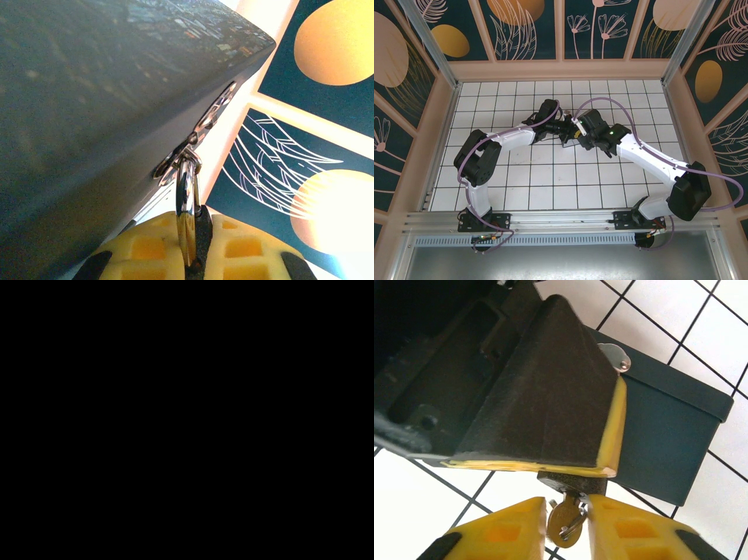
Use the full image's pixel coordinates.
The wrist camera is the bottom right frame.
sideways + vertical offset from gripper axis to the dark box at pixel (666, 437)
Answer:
right by 6.0 centimetres, up by 0.4 centimetres
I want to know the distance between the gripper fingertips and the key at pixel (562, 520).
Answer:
about 0.6 centimetres
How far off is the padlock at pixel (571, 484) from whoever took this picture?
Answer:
about 8.8 centimetres
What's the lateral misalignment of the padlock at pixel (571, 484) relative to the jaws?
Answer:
right by 0.2 centimetres
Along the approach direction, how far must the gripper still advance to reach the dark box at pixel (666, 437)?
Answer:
about 4.9 centimetres
